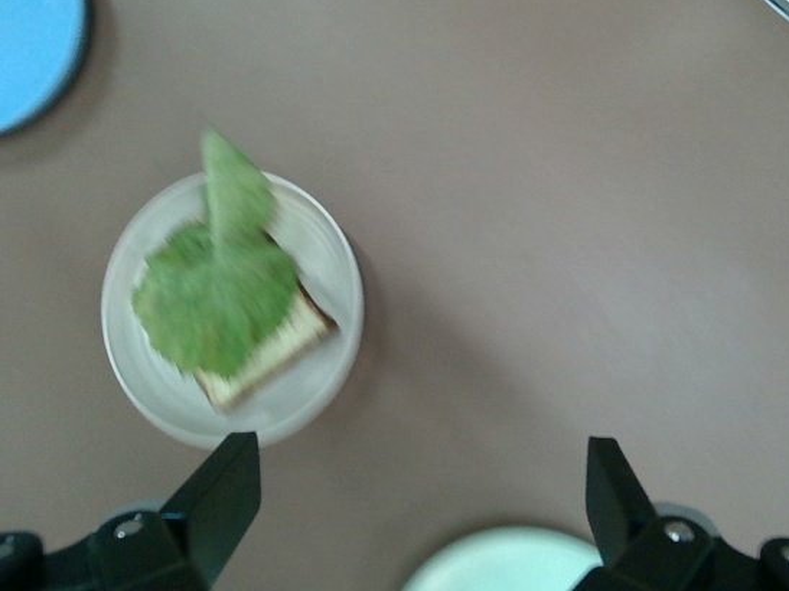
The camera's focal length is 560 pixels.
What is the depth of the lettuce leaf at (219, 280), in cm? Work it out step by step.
Physical size ≈ 14.4 cm
Edges: (180, 368), (266, 179)
Size in pixels = sqrt((266 - 180)^2 + (368 - 179)^2) = 208 px
Distance = focal length * physical size / size in pixels = 560 * 14.4 / 208 = 38.8 cm
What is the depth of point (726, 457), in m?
0.375
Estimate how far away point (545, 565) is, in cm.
36.5
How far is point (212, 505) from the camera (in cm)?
12.2
